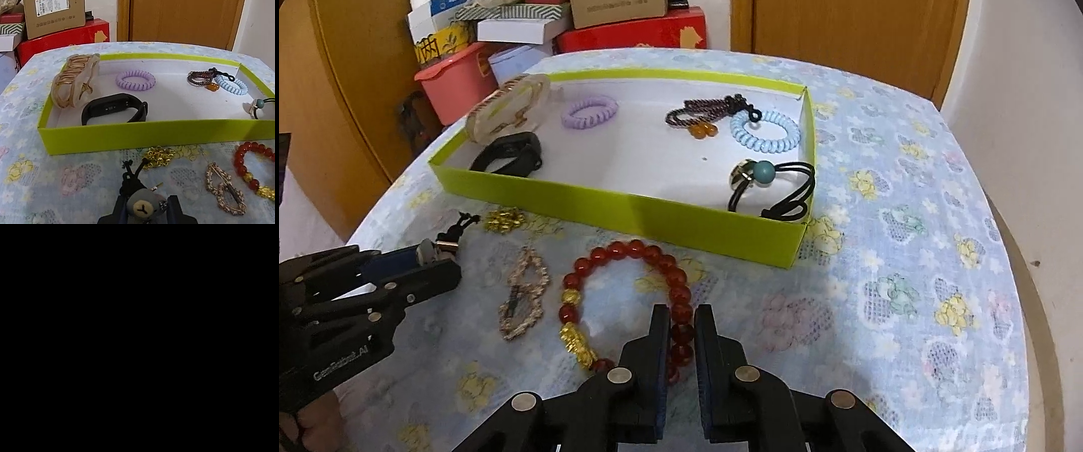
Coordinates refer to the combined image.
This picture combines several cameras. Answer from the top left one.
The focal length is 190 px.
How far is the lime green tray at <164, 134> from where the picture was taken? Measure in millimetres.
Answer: 153mm
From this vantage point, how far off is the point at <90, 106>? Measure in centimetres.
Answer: 18.4cm
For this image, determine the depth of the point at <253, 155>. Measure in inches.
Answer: 6.3in
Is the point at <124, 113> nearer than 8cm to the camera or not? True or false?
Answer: false
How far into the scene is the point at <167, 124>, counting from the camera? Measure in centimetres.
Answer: 14.6cm
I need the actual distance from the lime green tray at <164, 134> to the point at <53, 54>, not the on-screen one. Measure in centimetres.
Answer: 33.2cm
